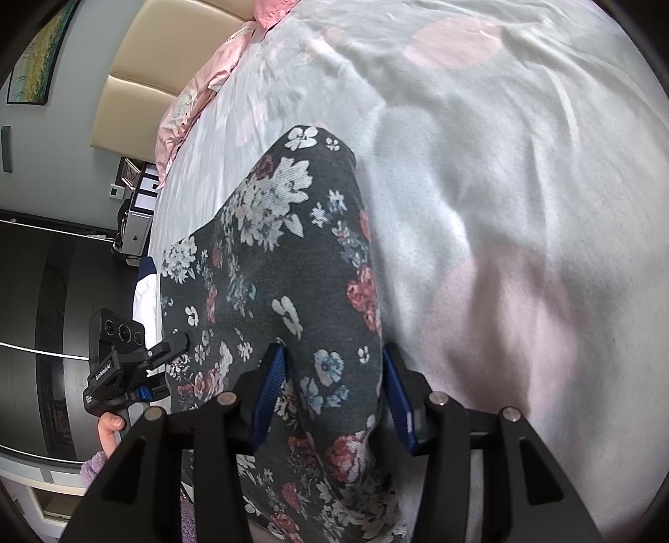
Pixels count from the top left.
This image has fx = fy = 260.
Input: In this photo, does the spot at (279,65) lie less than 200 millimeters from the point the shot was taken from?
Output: no
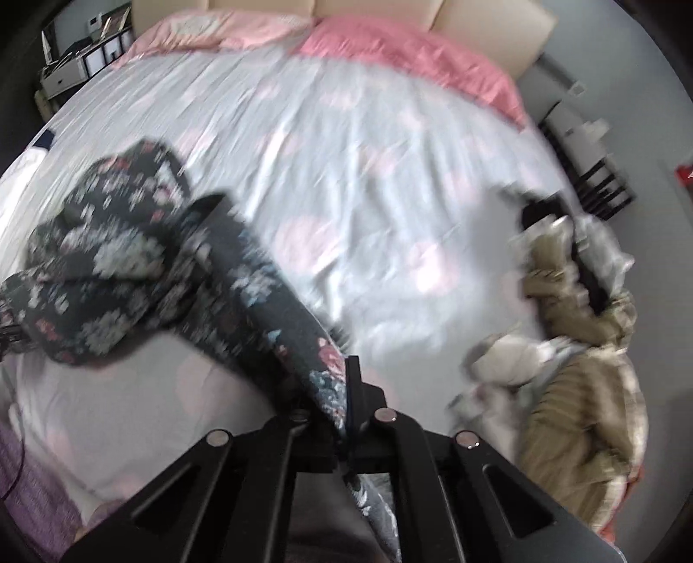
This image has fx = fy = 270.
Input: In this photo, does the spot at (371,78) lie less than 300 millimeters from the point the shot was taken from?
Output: no
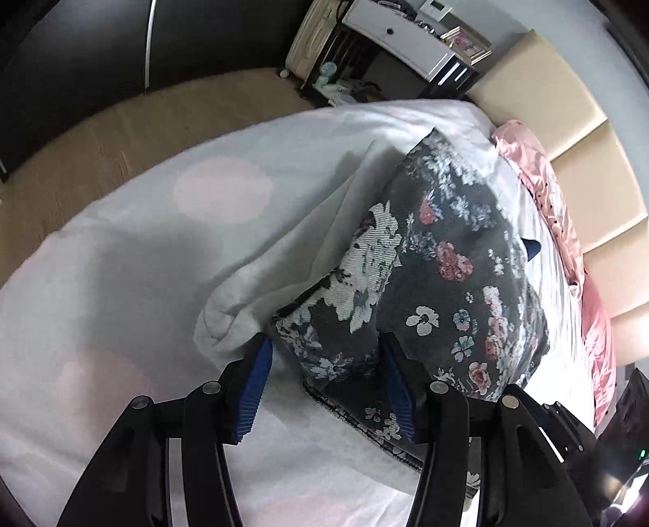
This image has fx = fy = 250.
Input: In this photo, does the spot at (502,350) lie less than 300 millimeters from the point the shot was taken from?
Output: yes
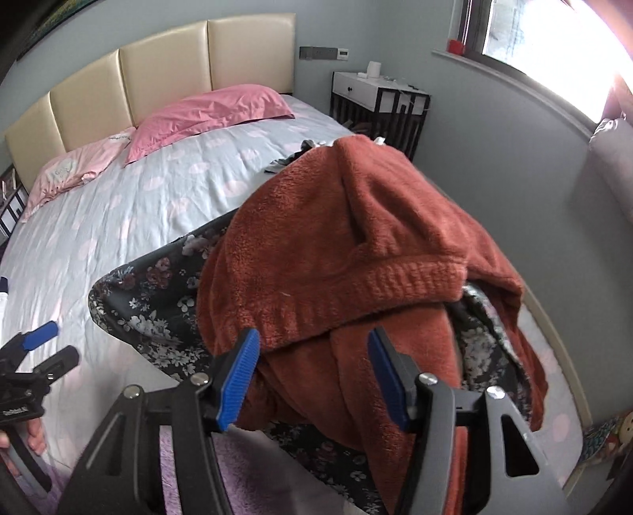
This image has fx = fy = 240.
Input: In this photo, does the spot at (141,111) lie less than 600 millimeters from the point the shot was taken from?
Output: no
